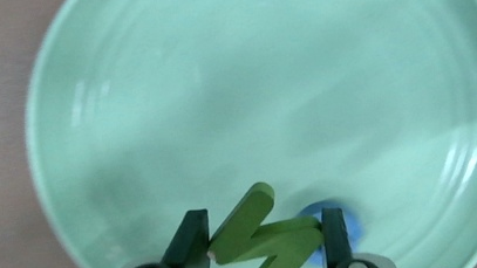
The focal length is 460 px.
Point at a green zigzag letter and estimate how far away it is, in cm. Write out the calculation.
Position in the image: (264, 241)
Edge pixels: (230, 215), (301, 266)
Apparent span = √((301 - 230)² + (266 - 215)²) = 87 px
Real span ≈ 3.0 cm
Depth = focal length · real span / apparent span = 460 · 3.0 / 87 = 15.9 cm
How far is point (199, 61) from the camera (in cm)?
19.3
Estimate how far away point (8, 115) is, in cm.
20.2
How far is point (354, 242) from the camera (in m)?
0.215
